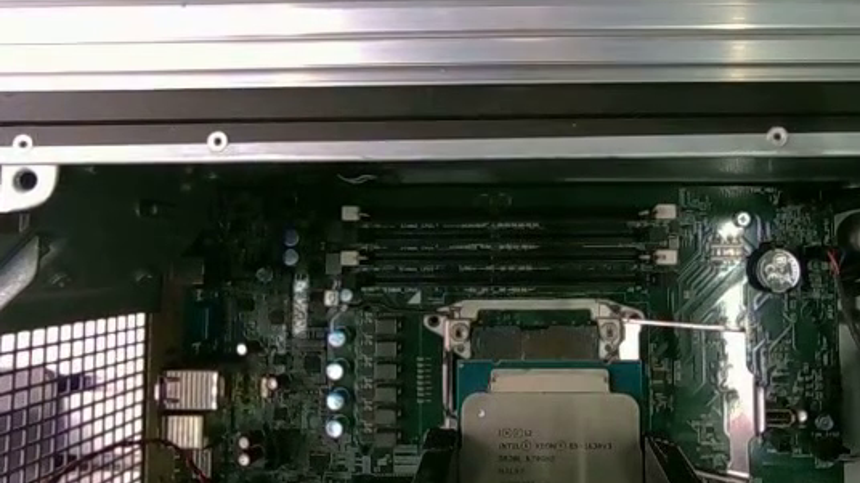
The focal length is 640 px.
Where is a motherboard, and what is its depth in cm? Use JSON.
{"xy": [329, 321], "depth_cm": 30.1}
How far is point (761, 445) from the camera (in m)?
0.293
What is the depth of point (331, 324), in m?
0.300
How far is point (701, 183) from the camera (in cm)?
30.4
